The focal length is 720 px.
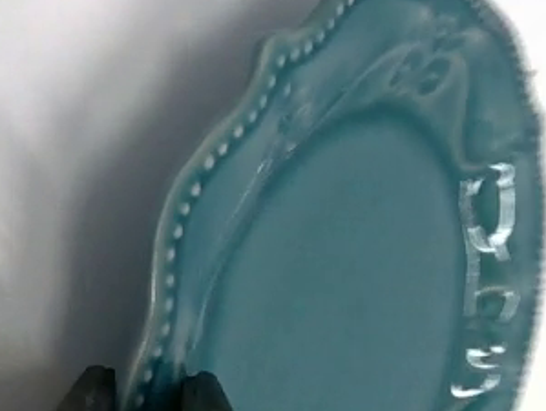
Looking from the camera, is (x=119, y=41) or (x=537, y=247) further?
(x=537, y=247)

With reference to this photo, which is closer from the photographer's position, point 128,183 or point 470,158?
point 128,183

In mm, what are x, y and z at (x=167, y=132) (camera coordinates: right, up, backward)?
(-23, 15, -155)

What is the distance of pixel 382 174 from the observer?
0.196m

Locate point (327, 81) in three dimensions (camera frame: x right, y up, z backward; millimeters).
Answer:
(11, 25, -157)

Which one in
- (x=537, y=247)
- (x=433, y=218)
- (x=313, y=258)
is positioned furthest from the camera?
(x=537, y=247)

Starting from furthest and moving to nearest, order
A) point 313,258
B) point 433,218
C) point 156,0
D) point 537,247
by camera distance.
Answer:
1. point 537,247
2. point 433,218
3. point 313,258
4. point 156,0

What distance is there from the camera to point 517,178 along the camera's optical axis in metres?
0.231

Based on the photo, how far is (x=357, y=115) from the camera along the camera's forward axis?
181 mm

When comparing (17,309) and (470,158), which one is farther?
(470,158)

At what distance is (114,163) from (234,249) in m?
0.031

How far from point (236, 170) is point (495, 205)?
0.400 ft

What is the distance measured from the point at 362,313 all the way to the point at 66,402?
102 millimetres

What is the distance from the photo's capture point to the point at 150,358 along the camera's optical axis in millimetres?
125

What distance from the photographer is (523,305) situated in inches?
9.61

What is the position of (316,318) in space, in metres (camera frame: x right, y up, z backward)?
(0.011, -0.029, -0.182)

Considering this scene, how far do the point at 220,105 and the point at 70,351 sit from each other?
0.065m

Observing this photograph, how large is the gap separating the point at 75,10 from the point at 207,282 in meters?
0.057

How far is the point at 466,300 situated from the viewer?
24.0cm

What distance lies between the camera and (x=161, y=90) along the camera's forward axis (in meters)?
0.153

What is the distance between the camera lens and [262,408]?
0.170 meters

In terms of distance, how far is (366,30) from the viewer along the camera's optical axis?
16.2 cm

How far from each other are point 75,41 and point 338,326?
0.100m
